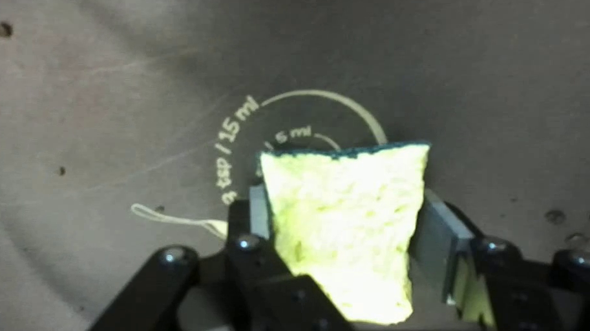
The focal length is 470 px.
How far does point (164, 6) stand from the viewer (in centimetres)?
13.7

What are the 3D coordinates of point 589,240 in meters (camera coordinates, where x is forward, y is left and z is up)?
(0.186, -0.108, -0.028)

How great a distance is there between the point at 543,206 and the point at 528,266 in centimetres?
6.6

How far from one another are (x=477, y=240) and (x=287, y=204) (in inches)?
2.12

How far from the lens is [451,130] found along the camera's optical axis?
0.162 m

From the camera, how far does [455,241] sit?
0.432 feet

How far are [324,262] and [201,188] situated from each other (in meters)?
0.051

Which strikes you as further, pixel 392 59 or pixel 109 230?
pixel 109 230

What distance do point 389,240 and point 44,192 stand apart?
4.77 inches

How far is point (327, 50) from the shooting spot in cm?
14.6

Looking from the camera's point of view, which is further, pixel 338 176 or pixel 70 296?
pixel 70 296

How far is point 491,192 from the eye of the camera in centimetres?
17.4

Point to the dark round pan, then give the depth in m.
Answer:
(94, 93), 0.148 m

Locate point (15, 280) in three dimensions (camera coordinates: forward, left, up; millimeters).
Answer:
(182, 113, -46)

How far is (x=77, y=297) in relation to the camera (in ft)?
0.617

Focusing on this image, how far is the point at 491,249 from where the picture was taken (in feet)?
0.407

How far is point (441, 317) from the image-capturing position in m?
0.190

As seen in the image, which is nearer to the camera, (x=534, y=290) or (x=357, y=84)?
(x=534, y=290)

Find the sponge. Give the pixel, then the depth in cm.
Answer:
(346, 228), 15.0 cm
